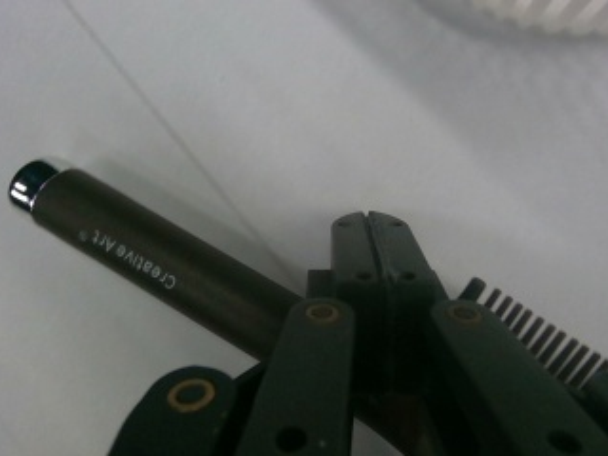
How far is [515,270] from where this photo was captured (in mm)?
105

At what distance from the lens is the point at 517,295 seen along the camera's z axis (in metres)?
0.10

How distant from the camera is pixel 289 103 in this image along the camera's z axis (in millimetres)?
120

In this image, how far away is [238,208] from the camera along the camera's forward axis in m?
0.12

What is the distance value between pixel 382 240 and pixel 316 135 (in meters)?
0.04

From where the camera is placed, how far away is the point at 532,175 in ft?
0.35

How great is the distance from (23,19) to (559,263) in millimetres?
176

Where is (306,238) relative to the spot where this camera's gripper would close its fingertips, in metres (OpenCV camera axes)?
(-0.015, -0.003, 0.004)

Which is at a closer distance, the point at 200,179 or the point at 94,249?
the point at 94,249

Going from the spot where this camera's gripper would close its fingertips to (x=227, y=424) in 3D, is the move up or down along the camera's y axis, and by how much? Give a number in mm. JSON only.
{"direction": "down", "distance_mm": 19}

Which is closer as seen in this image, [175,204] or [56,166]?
[56,166]

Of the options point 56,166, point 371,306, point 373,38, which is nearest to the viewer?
point 371,306

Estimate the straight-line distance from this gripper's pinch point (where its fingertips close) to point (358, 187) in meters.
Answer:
0.02

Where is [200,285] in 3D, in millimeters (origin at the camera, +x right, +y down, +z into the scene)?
(-21, 12, 86)

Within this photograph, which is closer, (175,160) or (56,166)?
(56,166)

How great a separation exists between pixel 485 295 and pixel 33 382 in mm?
132

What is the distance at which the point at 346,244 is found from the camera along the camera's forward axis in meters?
0.09

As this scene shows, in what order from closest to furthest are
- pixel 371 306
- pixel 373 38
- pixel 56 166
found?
pixel 371 306 < pixel 56 166 < pixel 373 38

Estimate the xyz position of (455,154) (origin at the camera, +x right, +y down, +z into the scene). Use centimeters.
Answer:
(4.1, -2.0, 11.0)

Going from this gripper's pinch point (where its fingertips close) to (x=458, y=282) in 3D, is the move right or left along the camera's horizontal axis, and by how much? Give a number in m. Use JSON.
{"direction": "right", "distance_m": 0.026}

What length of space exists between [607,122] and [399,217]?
0.06 meters

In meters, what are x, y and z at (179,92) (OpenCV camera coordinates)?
(-0.037, -0.041, 0.125)

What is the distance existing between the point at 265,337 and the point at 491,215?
0.07 metres

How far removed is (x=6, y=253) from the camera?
0.428 ft

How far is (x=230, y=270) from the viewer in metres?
0.09

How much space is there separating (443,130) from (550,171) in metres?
0.03

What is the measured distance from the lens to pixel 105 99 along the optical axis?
12.9 cm
